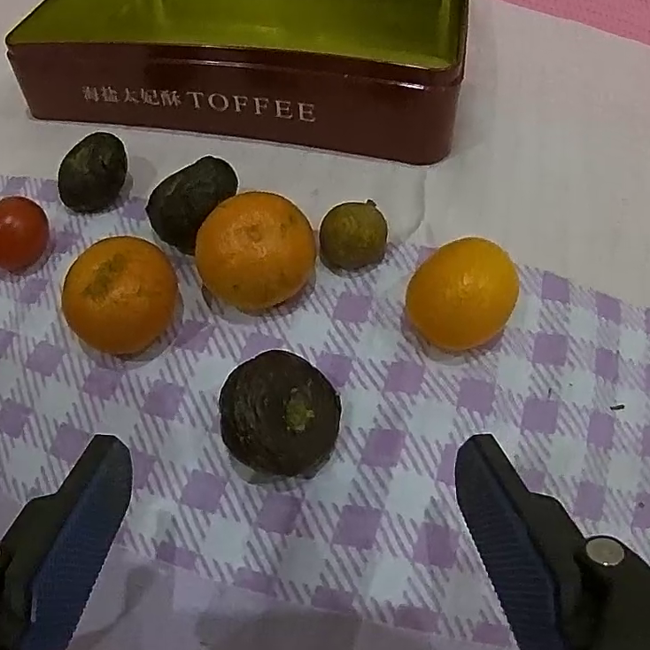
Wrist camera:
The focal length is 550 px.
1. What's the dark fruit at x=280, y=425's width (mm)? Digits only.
34
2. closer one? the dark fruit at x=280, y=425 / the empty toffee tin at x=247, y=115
dark fruit
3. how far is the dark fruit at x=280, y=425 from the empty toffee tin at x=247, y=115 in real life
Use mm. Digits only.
150
